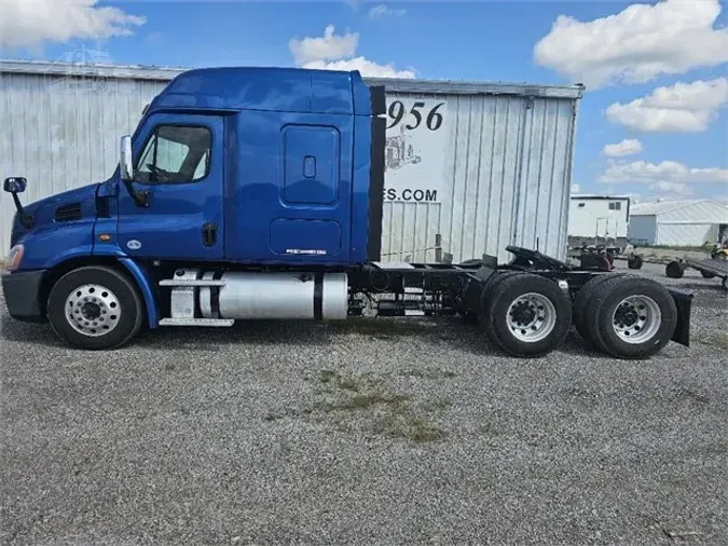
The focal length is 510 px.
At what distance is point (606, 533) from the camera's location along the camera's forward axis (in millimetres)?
2787

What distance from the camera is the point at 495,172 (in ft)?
36.7

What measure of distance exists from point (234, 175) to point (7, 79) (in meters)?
8.51

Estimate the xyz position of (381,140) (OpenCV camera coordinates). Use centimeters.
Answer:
(20, -152, 592)

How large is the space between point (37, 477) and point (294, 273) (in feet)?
11.6

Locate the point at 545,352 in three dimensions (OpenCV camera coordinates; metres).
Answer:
(2.13, 0.93, 6.05)

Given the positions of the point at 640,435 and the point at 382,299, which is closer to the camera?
the point at 640,435

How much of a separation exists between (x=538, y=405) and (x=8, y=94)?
39.9ft

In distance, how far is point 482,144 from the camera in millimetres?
11086

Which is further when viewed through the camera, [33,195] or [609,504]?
[33,195]

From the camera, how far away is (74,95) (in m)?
10.9

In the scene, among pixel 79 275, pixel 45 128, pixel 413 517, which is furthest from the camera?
pixel 45 128

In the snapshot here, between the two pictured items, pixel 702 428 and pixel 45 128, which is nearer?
pixel 702 428

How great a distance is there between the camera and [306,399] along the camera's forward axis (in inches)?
181

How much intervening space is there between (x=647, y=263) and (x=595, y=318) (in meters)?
20.5

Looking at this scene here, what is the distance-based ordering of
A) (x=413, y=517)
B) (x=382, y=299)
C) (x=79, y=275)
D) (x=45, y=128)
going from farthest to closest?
(x=45, y=128)
(x=382, y=299)
(x=79, y=275)
(x=413, y=517)

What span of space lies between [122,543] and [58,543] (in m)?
0.31

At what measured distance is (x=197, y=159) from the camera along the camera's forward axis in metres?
5.81

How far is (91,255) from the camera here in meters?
5.77

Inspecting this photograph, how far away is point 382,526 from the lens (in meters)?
2.79

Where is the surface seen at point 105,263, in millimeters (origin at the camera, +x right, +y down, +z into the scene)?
(-2985, -106, 5926)

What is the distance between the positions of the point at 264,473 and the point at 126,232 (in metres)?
3.69

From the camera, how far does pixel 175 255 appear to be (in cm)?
593
